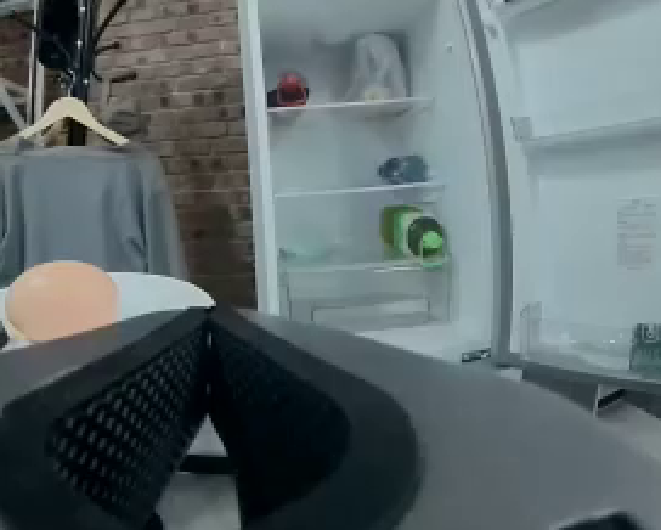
Farther one, pixel (122, 59) or pixel (246, 385)? Answer in a sentence.
Answer:
Measured from the camera, the farther of pixel (122, 59) and pixel (246, 385) is pixel (122, 59).
At what distance from the camera does pixel (317, 390) appear in cm? Answer in a sentence.
Answer:
Seen from the camera, pixel (317, 390) lies at a depth of 7.9cm.
Which is closer to where the photo was taken from, pixel (195, 385) or pixel (178, 134)? Answer in a sentence.
Answer:
Of pixel (195, 385) and pixel (178, 134), the camera is closer to pixel (195, 385).
What depth does the camera see pixel (499, 305) at in cm? Answer in a sentence.
Answer:
The camera is separated from pixel (499, 305) by 73.6cm.
Could you check if pixel (385, 149) is closer to the camera than 200cm? Answer yes or no.
Answer:
Yes.
